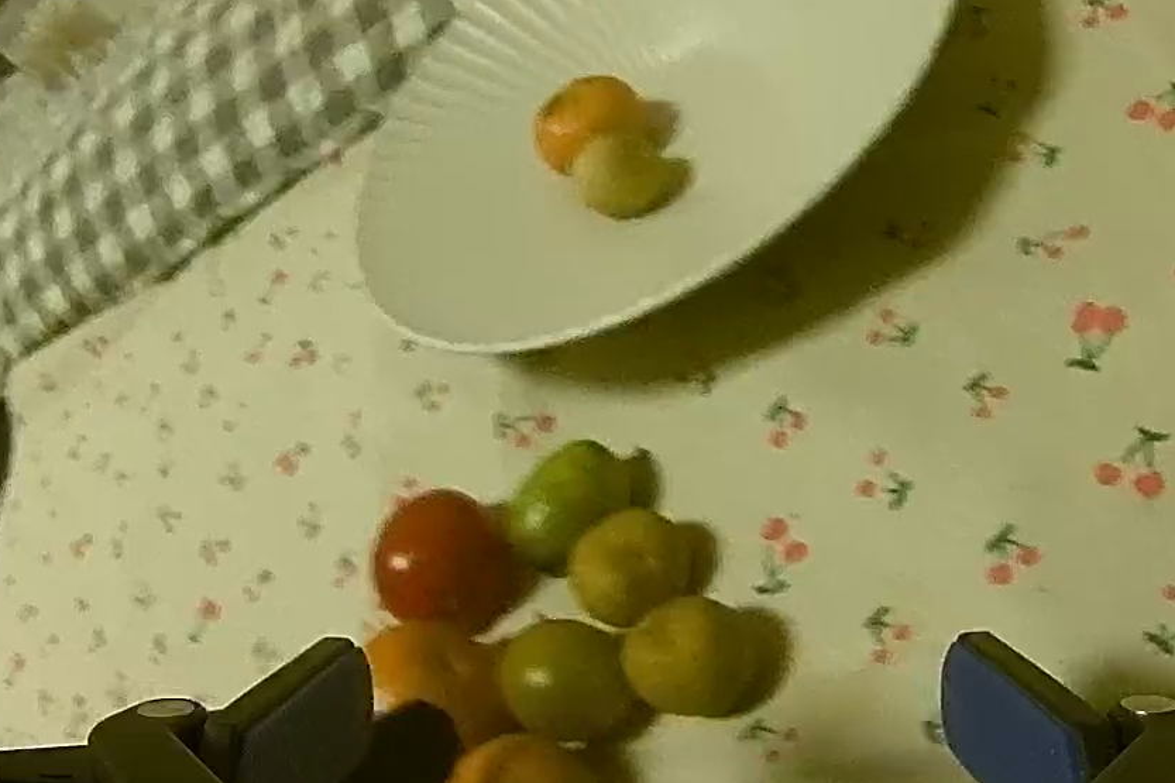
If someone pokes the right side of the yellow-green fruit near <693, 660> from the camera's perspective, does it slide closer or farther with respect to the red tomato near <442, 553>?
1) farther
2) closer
2)
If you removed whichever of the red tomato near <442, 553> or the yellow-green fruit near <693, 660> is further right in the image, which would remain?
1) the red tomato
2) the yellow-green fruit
1)
